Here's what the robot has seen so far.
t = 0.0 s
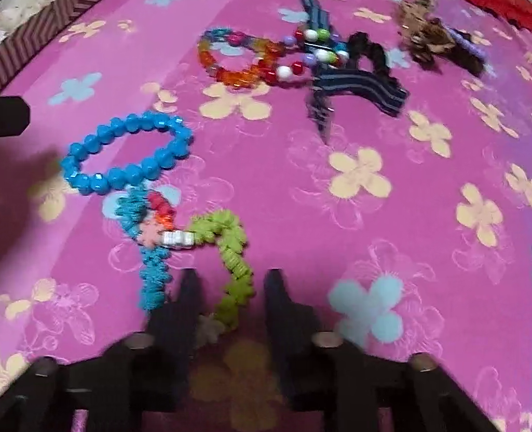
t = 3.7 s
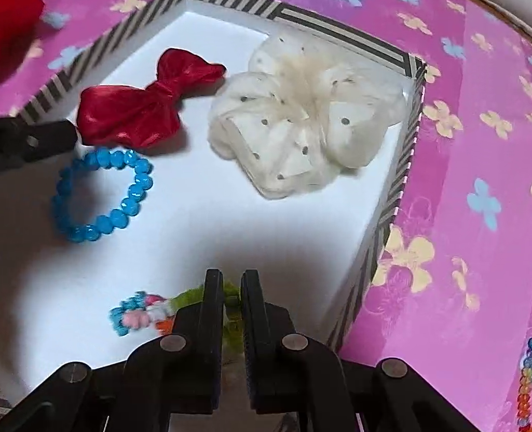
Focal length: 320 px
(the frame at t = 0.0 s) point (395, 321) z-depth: 129mm
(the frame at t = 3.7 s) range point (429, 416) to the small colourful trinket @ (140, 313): 137mm
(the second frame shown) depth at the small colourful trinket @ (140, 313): 148mm
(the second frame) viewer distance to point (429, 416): 55mm
